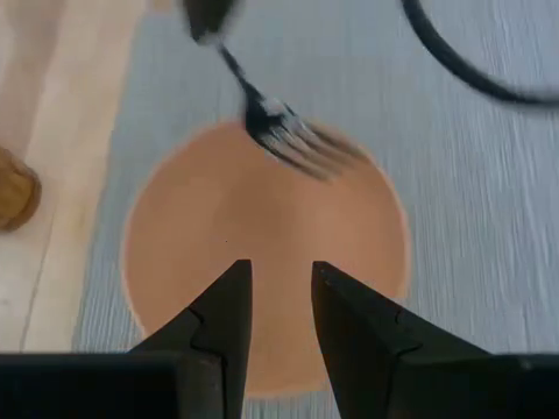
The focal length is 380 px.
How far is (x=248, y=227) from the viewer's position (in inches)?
10.65

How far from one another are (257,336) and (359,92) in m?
0.231

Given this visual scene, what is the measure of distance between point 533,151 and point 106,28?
1.401ft

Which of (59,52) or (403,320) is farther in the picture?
(59,52)

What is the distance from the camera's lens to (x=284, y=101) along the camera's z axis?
1.134ft

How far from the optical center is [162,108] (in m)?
0.351

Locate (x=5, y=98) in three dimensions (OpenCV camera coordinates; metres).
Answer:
(-0.287, -0.117, 0.370)

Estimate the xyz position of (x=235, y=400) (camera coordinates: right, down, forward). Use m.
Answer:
(-0.008, 0.036, 0.071)

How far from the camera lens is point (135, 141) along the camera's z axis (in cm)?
33.9

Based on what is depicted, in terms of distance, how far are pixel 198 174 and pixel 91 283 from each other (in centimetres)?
13.5

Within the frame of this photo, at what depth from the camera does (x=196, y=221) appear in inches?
9.94

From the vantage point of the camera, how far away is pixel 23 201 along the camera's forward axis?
300 millimetres

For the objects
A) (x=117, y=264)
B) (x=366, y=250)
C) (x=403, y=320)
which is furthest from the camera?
(x=117, y=264)

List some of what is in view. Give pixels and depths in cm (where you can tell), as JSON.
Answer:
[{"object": "fork", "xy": [283, 126]}, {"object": "bowl", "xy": [224, 221], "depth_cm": 26.7}]

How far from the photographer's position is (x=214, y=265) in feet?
0.846

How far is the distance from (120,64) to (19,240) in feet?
0.655

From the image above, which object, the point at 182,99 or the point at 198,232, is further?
the point at 182,99

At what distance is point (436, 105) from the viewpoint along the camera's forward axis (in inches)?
13.16
